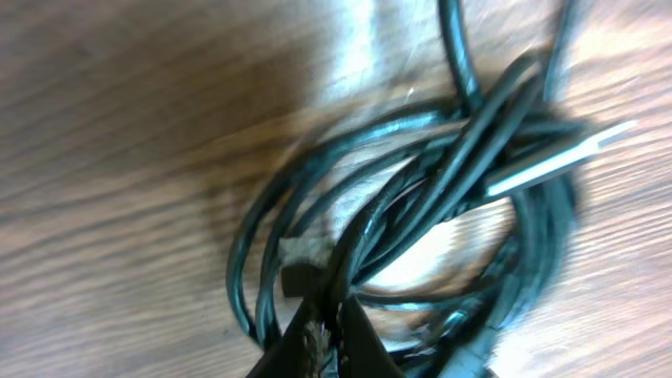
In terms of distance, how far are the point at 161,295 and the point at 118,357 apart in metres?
0.037

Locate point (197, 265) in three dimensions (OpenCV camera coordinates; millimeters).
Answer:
(-50, 27, 122)

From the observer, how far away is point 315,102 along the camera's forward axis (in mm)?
104

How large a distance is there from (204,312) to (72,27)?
0.101 m

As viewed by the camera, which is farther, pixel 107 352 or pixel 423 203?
pixel 107 352

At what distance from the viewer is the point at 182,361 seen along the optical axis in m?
0.141

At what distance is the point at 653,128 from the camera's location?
0.411 ft

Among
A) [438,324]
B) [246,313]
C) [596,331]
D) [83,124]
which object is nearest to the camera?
[83,124]

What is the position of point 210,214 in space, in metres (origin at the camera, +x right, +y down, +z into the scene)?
(-0.042, 0.008, 0.114)

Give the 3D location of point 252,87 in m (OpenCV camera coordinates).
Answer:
(-0.025, -0.030, 0.099)

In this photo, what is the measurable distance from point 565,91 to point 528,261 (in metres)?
0.067

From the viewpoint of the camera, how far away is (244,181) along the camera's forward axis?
111mm

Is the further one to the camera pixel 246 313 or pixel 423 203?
pixel 246 313

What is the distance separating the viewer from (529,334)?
0.542 ft

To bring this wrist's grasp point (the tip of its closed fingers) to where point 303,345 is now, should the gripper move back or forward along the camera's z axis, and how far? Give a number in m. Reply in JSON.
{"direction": "back", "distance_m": 0.031}

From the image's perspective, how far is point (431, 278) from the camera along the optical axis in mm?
141

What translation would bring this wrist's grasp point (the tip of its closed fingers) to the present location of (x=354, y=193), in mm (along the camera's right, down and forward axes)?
(7, -32, 22)

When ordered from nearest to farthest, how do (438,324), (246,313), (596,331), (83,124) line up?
(83,124) → (246,313) → (438,324) → (596,331)

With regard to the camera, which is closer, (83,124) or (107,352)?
(83,124)

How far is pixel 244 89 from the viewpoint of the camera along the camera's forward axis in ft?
0.325

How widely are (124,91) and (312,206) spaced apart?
65 millimetres

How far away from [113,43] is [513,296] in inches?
6.66

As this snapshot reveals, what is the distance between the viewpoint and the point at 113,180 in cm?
10.5

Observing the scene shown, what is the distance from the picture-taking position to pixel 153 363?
0.456ft

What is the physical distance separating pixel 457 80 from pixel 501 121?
1.8cm

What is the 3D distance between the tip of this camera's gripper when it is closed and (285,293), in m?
0.038

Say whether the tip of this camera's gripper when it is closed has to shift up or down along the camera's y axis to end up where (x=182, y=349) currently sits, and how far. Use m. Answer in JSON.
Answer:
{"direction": "down", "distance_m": 0.031}
